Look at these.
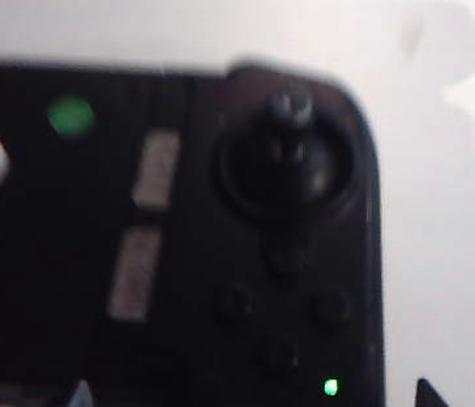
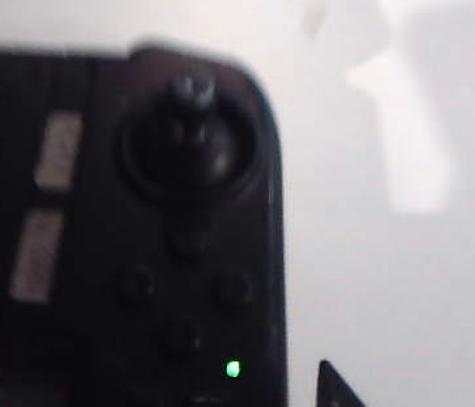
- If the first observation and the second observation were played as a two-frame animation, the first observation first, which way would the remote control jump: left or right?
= left
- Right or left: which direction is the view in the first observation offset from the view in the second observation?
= left
